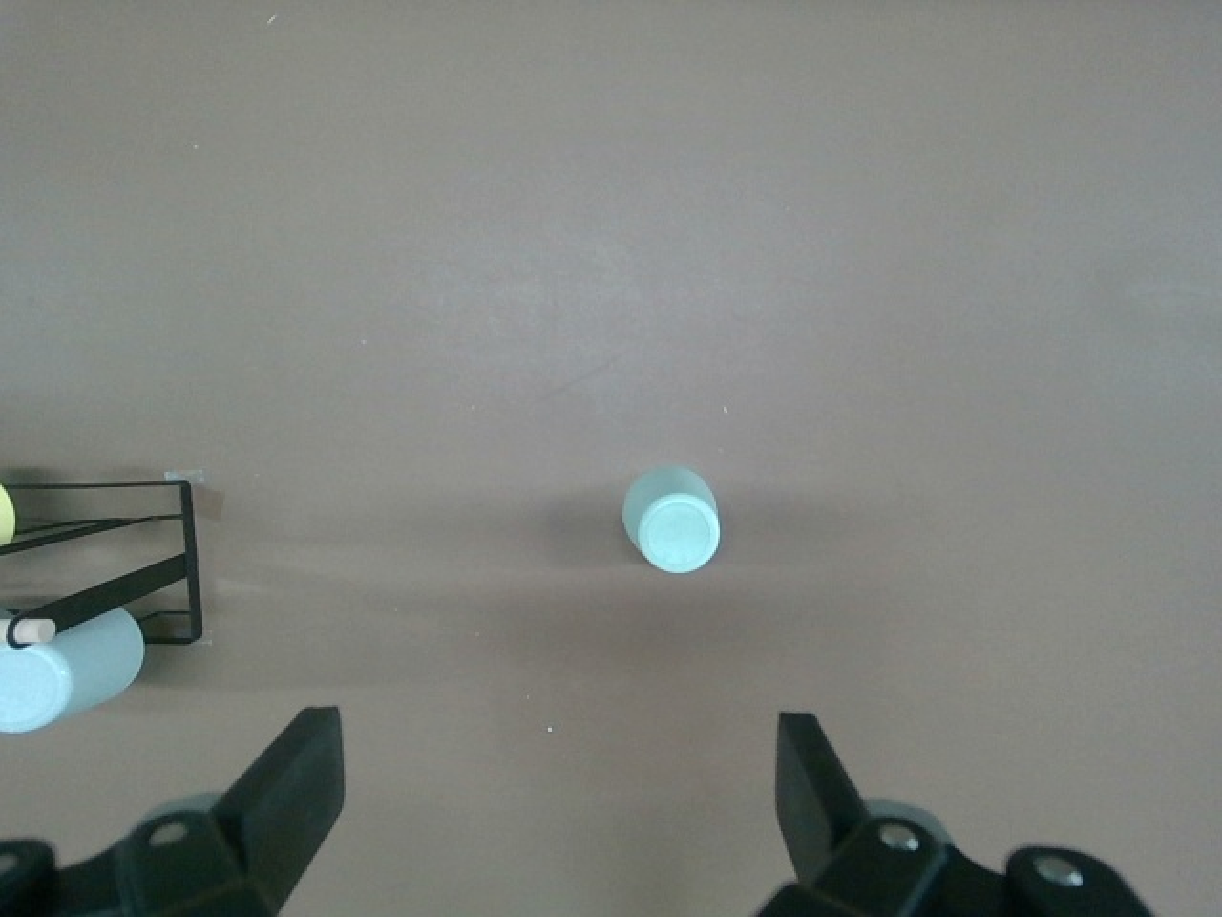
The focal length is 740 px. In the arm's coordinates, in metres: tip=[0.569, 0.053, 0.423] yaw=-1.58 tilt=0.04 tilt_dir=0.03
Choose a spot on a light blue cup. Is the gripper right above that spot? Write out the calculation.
Light blue cup: pixel (673, 524)
Going straight down, the gripper lands at: (598, 496)
Error right in the image ≈ 0.052 m
Error up in the image ≈ -0.009 m
Image right, in the arm's axes = (cos(yaw), sin(yaw)) = (cos(-1.58), sin(-1.58)) = (-0.009, -1.000)
Image up, in the arm's axes = (-sin(yaw), cos(yaw)) = (1.000, -0.009)
Move = error right × image right + error up × image up = 0.052 × (-0.009, -1.000) + (-0.009) × (1.000, -0.009) = (-0.009, -0.052) m
Goal = tip + move = (0.569, 0.053) + (-0.009, -0.052) = (0.560, 0.001) m
Length of the move = √((-0.009)² + (-0.052)²) = 0.053 m
Lined up (within 0.02 m)? 0.053 ≥ 0.02, so no
